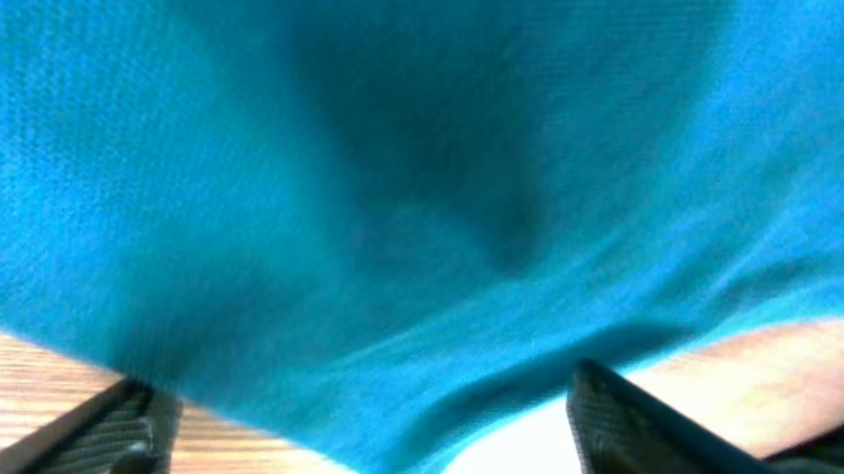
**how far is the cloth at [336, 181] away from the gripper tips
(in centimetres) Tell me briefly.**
Around 4.3 cm to the cloth at [336, 181].

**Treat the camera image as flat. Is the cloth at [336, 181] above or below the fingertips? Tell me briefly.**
The cloth at [336, 181] appears above the fingertips in the camera image.

